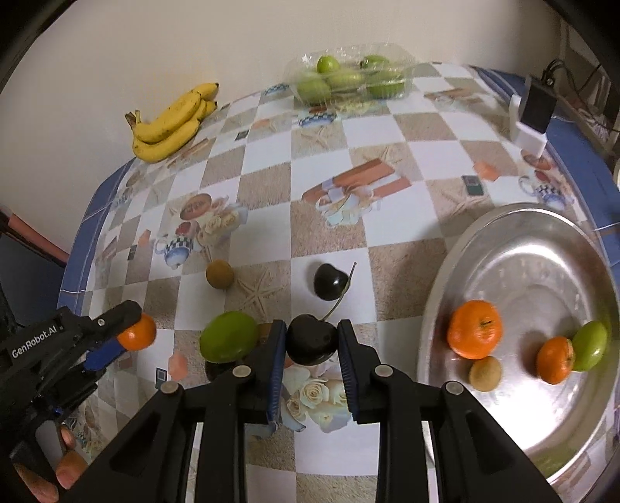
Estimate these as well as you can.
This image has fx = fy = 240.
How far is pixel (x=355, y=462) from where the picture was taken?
~130 millimeters
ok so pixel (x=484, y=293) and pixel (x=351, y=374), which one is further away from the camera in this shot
Pixel (x=484, y=293)
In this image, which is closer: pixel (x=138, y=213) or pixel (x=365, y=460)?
Pixel (x=365, y=460)
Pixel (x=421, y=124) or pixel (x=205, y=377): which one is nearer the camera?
Pixel (x=205, y=377)
